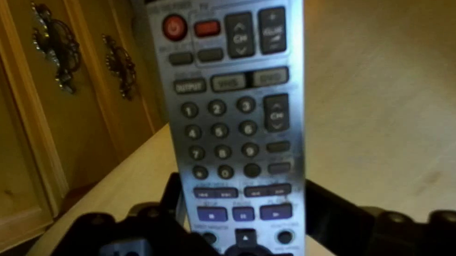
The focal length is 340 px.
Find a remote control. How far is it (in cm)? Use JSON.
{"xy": [226, 24], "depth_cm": 11.2}
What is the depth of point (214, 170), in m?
0.136
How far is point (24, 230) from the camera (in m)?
0.285
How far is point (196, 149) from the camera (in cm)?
13.3
